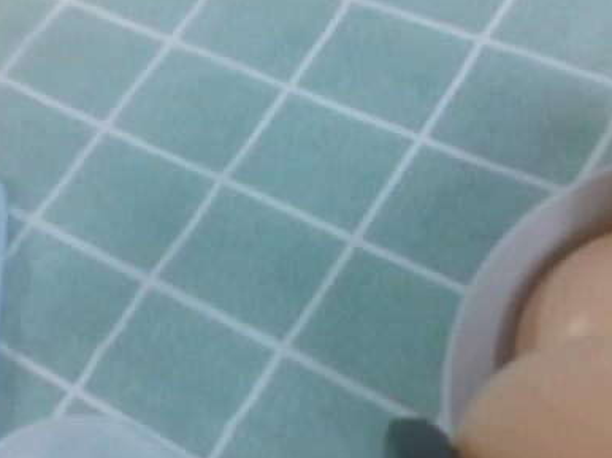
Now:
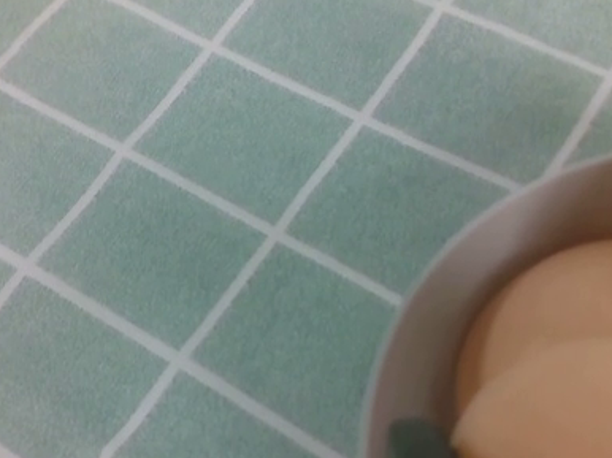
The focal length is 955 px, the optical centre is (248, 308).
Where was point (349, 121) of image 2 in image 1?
[410, 141]
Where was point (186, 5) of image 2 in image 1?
[264, 54]
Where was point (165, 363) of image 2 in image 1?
[271, 352]
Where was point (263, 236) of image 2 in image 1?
[345, 243]
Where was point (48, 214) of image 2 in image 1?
[164, 237]
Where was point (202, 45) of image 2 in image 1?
[280, 86]
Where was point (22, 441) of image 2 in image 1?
[160, 421]
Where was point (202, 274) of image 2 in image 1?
[296, 278]
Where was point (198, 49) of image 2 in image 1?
[278, 90]
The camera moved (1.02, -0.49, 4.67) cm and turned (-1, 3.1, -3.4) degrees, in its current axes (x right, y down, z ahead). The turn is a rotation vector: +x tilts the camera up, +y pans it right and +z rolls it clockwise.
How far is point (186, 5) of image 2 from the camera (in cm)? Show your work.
In image 1: (264, 54)
Lens distortion: small
Corrected for the turn = (264, 54) rotated by (1, -3.1, 3.4) degrees = (228, 36)
Disparity in x = 228 - 186 = 42 px
Pixels from centre = 228 - 248 = -20 px
Depth = (focal length × move right - pixels from centre × move ahead) / disparity = (955 × 1.02 - (-20) × 4.67) / 42 = (974.1 - (-93.4)) / 42 = 1067.5 / 42 = 25.4 cm
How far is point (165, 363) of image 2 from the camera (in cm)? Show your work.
In image 1: (271, 352)
Lens distortion: small
Corrected for the turn = (271, 352) rotated by (1, -3.1, 3.4) degrees = (217, 335)
Disparity in x = 217 - 165 = 52 px
Pixels from centre = 217 - 248 = -31 px
Depth = (focal length × move right - pixels from centre × move ahead) / disparity = (955 × 1.02 - (-31) × 4.67) / 52 = (974.1 - (-144.77)) / 52 = 1118.87 / 52 = 21.5 cm
